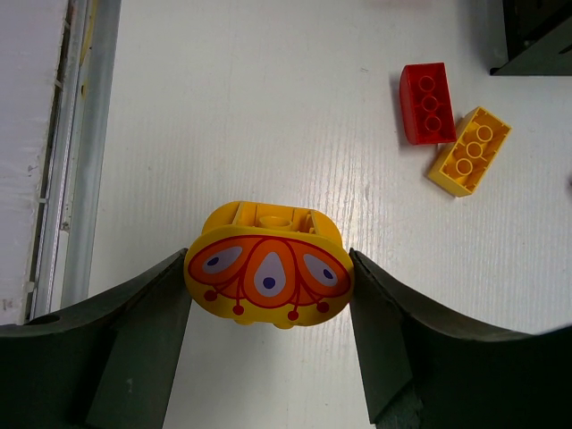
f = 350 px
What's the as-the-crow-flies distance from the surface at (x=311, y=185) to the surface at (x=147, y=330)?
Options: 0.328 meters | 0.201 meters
0.201 meters
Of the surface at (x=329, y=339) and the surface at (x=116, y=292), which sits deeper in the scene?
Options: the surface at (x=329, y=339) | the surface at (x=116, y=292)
the surface at (x=329, y=339)
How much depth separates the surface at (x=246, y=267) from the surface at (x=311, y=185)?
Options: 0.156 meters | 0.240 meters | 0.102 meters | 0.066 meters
0.156 meters
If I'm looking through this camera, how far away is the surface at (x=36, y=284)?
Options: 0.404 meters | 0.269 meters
0.269 meters
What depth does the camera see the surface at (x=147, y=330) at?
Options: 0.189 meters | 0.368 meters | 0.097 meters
0.097 meters
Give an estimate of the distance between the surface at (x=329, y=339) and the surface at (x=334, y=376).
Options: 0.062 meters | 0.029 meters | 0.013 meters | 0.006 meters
0.029 meters
